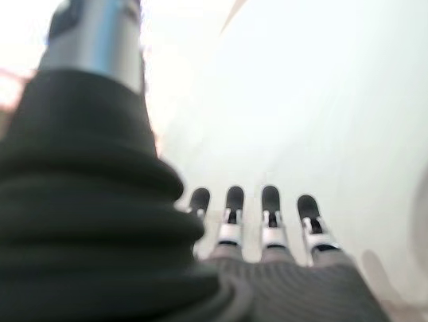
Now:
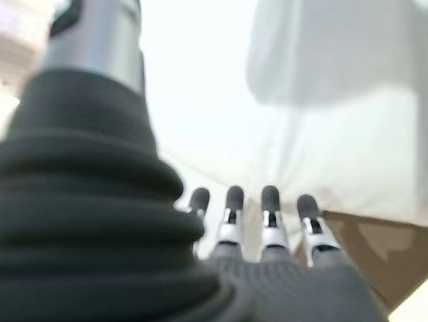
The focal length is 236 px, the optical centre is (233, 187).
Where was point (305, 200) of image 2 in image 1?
on the gripper
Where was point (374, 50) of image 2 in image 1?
out of view
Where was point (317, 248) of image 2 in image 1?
on the gripper
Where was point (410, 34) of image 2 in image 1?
out of view
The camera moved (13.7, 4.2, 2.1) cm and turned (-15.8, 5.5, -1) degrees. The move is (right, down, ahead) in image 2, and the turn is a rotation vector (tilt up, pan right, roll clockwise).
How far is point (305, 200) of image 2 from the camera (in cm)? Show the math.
In image 1: it moves with the camera, so can't triangulate
Estimated depth: about 16.2 cm
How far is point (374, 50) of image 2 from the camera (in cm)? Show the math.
In image 1: out of view, so can't triangulate
Estimated depth: about 20.2 cm
